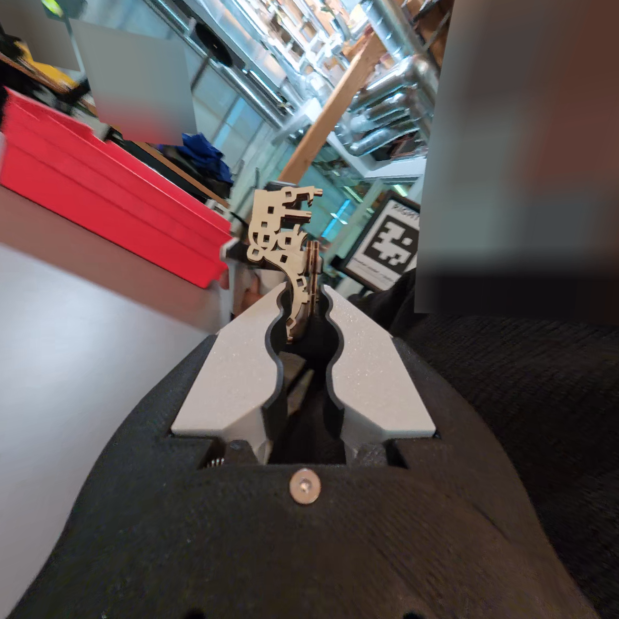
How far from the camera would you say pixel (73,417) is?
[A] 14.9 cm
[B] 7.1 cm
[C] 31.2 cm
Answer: A
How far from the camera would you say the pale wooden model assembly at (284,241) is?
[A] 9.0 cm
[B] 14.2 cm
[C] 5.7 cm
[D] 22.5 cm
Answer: B
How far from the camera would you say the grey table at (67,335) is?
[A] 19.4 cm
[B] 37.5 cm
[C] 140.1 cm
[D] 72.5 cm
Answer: A
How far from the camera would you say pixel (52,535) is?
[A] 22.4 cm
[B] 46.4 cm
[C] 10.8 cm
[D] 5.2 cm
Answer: C
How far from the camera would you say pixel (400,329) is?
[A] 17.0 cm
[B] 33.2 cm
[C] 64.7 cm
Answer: B
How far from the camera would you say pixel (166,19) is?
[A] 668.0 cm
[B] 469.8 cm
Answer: B
